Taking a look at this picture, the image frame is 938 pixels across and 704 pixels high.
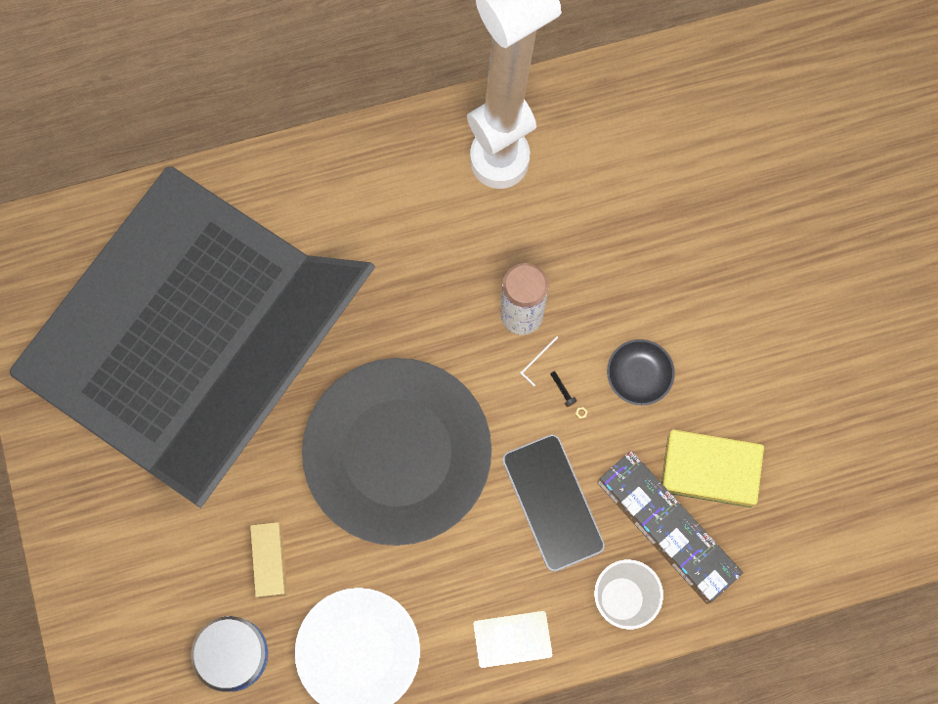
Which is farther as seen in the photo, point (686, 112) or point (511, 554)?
point (686, 112)

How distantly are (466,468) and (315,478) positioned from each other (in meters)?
0.18

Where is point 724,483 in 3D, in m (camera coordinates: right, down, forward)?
(0.302, 0.155, 1.673)

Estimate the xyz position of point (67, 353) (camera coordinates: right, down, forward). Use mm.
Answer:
(-490, 2, 1731)

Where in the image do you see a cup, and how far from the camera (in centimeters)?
(628, 594), 166.6 centimeters

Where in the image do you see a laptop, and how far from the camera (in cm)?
[186,333], 173.5 cm

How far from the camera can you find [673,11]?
2879 mm

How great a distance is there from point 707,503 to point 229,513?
1.881ft

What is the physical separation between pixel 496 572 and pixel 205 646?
1.140ft

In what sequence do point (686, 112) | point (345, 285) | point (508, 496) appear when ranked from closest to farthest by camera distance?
point (345, 285) → point (508, 496) → point (686, 112)

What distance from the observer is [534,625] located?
166.2cm

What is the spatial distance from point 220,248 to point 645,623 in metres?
0.69

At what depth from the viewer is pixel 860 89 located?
1823mm

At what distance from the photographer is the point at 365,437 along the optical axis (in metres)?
1.71

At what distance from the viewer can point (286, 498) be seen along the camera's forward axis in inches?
66.91

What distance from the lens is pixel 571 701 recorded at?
8.381 ft

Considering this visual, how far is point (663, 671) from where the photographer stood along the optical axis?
2567 mm

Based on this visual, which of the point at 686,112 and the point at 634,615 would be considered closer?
the point at 634,615

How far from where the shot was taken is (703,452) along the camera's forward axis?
5.518ft
